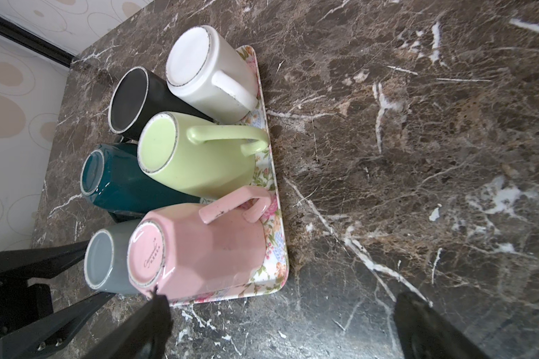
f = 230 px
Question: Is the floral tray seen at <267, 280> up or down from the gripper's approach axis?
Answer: down

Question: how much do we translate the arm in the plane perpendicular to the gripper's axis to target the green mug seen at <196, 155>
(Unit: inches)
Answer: left 3.2 inches; up 0.2 inches

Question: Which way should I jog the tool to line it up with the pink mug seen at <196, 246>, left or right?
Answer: left

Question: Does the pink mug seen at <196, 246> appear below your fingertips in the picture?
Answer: no

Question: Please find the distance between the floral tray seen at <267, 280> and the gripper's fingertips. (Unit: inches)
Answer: 6.4 inches

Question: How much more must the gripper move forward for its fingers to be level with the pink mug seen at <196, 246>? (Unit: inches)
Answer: 3.0 inches

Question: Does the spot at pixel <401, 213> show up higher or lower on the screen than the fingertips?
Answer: higher

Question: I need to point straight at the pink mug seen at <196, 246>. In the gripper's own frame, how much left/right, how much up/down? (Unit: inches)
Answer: left 2.7 inches; down 1.6 inches

